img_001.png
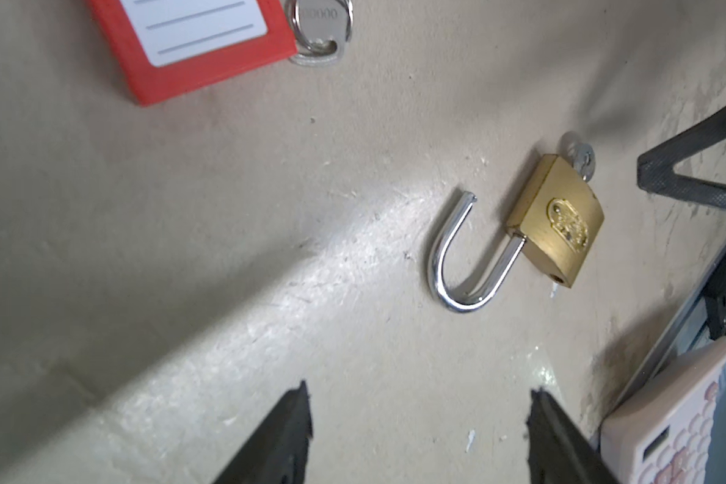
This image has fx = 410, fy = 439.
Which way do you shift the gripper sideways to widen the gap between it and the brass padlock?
Left.
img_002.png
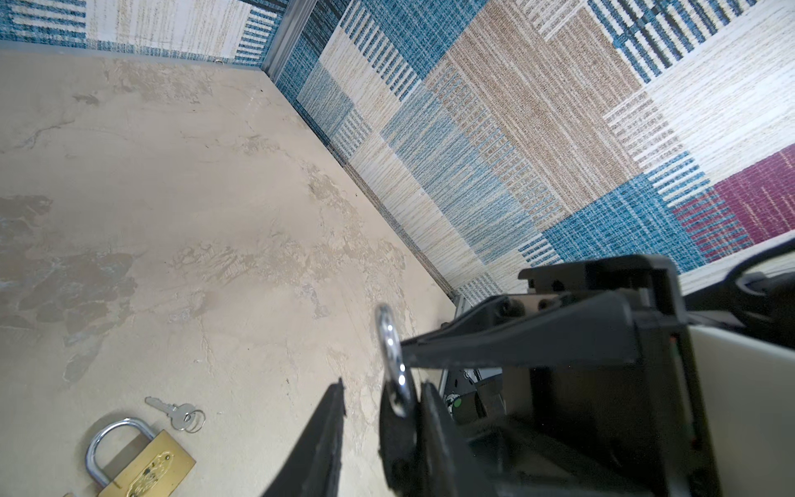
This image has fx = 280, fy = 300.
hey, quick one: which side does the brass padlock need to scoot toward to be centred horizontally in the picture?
Right.
